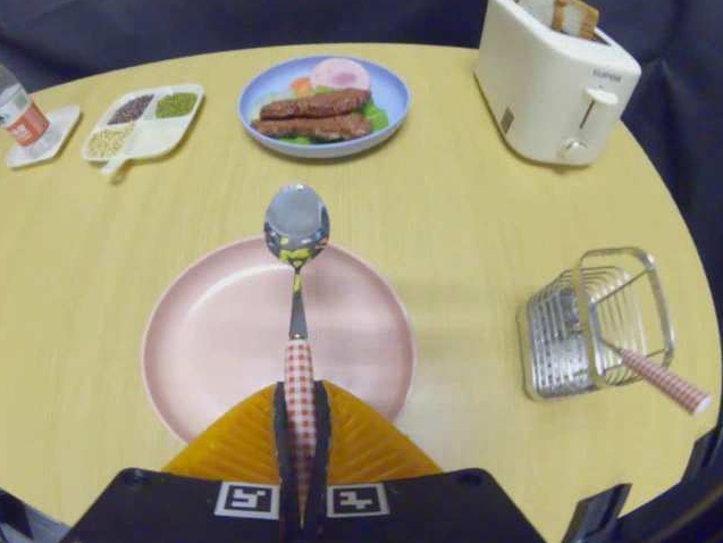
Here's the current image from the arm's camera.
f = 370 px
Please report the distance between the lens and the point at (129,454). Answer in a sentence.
The depth is 8.5 inches.
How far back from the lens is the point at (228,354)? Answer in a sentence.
I'd say 10.2 inches.
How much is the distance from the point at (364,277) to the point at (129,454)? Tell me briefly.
About 10.2 inches.
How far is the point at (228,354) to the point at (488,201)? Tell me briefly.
Estimated: 11.3 inches.
